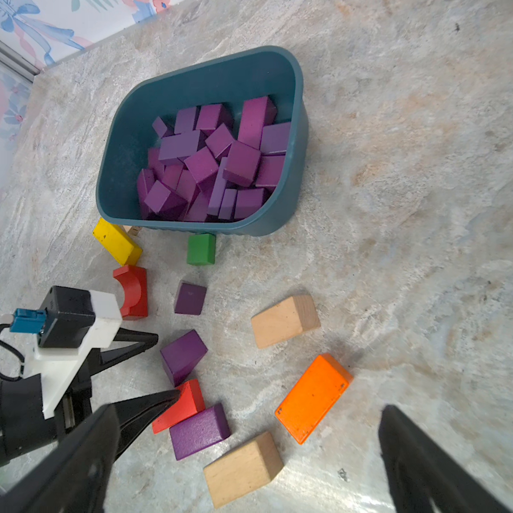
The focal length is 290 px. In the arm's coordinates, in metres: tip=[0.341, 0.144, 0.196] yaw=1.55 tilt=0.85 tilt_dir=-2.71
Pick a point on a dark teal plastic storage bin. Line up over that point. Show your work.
Dark teal plastic storage bin: pixel (200, 85)
Spot straight below the gripper: (342, 377)
Gap right in the image ≈ -0.120 m
Gap up in the image ≈ 0.274 m
Image right, in the arm's axes = (cos(yaw), sin(yaw)) = (cos(1.55), sin(1.55)) = (0.021, 1.000)
Image up, in the arm's axes = (-sin(yaw), cos(yaw)) = (-1.000, 0.021)
Move = gap right × image right + gap up × image up = -0.120 × (0.021, 1.000) + 0.274 × (-1.000, 0.021) = (-0.277, -0.114) m
Goal = tip + move = (0.341, 0.144) + (-0.277, -0.114) = (0.064, 0.030) m
Length of the move = √((-0.277)² + (-0.114)²) = 0.300 m
Lined up already (within 0.02 m)? 0.300 ≥ 0.02, so no
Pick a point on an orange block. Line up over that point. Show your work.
Orange block: pixel (314, 397)
Spot straight below the gripper: (342, 377)
Gap right in the image ≈ -0.024 m
Gap up in the image ≈ -0.015 m
Image right, in the arm's axes = (cos(yaw), sin(yaw)) = (cos(1.55), sin(1.55)) = (0.021, 1.000)
Image up, in the arm's axes = (-sin(yaw), cos(yaw)) = (-1.000, 0.021)
Move = gap right × image right + gap up × image up = -0.024 × (0.021, 1.000) + (-0.015) × (-1.000, 0.021) = (0.014, -0.024) m
Goal = tip + move = (0.341, 0.144) + (0.014, -0.024) = (0.355, 0.120) m
Length of the move = √(0.014² + (-0.024)²) = 0.028 m
Lined up already (within 0.02 m)? 0.028 ≥ 0.02, so no
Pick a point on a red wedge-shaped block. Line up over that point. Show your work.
Red wedge-shaped block: pixel (181, 406)
Spot straight below the gripper: (342, 377)
Gap right in the image ≈ -0.170 m
Gap up in the image ≈ -0.036 m
Image right, in the arm's axes = (cos(yaw), sin(yaw)) = (cos(1.55), sin(1.55)) = (0.021, 1.000)
Image up, in the arm's axes = (-sin(yaw), cos(yaw)) = (-1.000, 0.021)
Move = gap right × image right + gap up × image up = -0.170 × (0.021, 1.000) + (-0.036) × (-1.000, 0.021) = (0.032, -0.171) m
Goal = tip + move = (0.341, 0.144) + (0.032, -0.171) = (0.373, -0.027) m
Length of the move = √(0.032² + (-0.171)²) = 0.174 m
Lined up already (within 0.02 m)? 0.174 ≥ 0.02, so no
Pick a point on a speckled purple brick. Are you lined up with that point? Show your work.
Speckled purple brick: pixel (199, 431)
Spot straight below the gripper: (342, 377)
Gap right in the image ≈ -0.147 m
Gap up in the image ≈ -0.054 m
Image right, in the arm's axes = (cos(yaw), sin(yaw)) = (cos(1.55), sin(1.55)) = (0.021, 1.000)
Image up, in the arm's axes = (-sin(yaw), cos(yaw)) = (-1.000, 0.021)
Move = gap right × image right + gap up × image up = -0.147 × (0.021, 1.000) + (-0.054) × (-1.000, 0.021) = (0.051, -0.148) m
Goal = tip + move = (0.341, 0.144) + (0.051, -0.148) = (0.392, -0.004) m
Length of the move = √(0.051² + (-0.148)²) = 0.157 m
Lined up (within 0.02 m)? 0.157 ≥ 0.02, so no
